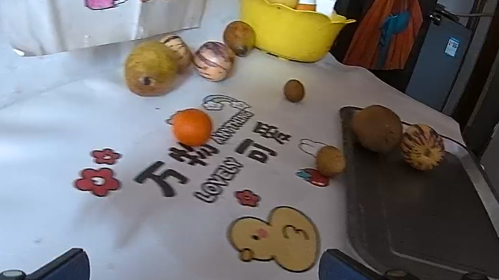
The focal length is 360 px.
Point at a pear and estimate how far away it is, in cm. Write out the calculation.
Pixel: (149, 68)
Edges: (124, 68), (178, 68)
Apparent size = 178 - 124 = 54 px
Physical size: about 5.2 cm
Distance = focal length * physical size / apparent size = 360 * 5.2 / 54 = 34.7 cm
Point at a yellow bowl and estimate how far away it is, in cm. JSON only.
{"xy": [291, 30], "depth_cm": 52.8}
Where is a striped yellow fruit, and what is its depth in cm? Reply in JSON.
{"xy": [421, 146], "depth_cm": 33.1}
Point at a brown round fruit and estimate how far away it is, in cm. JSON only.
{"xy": [377, 127], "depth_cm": 34.5}
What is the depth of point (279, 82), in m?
0.49
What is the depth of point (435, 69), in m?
1.62
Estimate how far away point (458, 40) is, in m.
1.54
